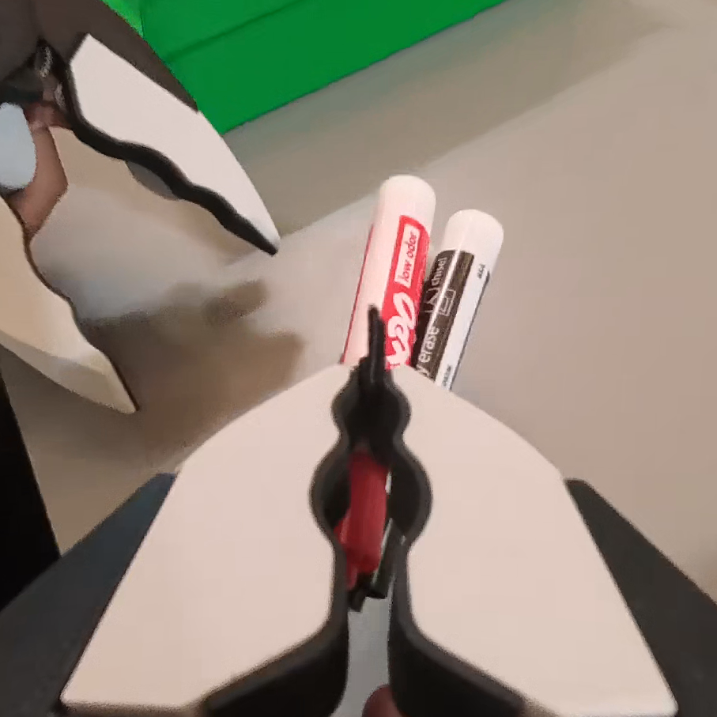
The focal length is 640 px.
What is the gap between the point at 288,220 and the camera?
31.7 cm

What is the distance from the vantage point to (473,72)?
0.37 meters

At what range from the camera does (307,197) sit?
32.5 centimetres

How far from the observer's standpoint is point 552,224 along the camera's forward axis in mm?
296

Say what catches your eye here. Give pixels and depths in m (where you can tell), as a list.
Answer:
- black marker (461, 287): 0.183 m
- red marker (391, 275): 0.172 m
- red cap (360, 513)

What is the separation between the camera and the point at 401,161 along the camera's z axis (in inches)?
13.08
